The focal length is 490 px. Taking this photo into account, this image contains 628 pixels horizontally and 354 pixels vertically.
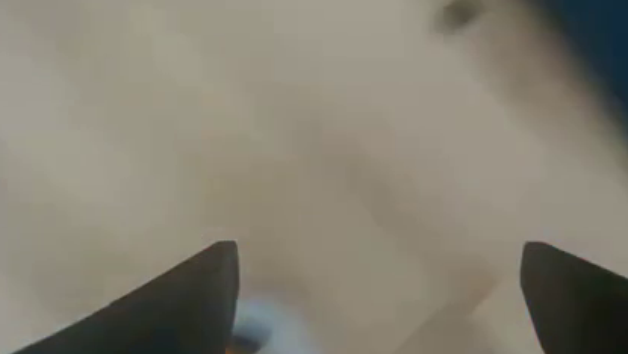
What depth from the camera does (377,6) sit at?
0.234 metres

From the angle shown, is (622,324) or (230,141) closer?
(622,324)

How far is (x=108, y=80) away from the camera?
0.232 m

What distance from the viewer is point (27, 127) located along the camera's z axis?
0.232 m

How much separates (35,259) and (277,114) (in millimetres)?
132

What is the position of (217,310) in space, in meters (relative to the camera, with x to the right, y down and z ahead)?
(-0.018, 0.025, 0.091)

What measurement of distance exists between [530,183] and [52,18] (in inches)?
9.42

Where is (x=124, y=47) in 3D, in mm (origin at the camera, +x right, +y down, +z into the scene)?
(-86, -59, 231)

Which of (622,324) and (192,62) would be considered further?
(192,62)

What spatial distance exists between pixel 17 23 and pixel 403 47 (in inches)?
6.91

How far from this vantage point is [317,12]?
233mm

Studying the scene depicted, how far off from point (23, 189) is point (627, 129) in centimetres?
29.6

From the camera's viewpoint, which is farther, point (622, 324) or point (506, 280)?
point (506, 280)

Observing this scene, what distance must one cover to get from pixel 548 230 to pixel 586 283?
0.182 meters

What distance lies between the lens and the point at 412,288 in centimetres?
24.4

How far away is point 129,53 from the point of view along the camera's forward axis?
23.1 cm

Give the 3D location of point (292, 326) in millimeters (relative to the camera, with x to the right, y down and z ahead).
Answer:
(-10, 74, 244)

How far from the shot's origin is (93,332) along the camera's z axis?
0.223 ft

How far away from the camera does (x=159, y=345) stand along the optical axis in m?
0.071

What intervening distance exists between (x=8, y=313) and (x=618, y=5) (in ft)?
1.046

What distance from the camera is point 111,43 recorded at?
231mm
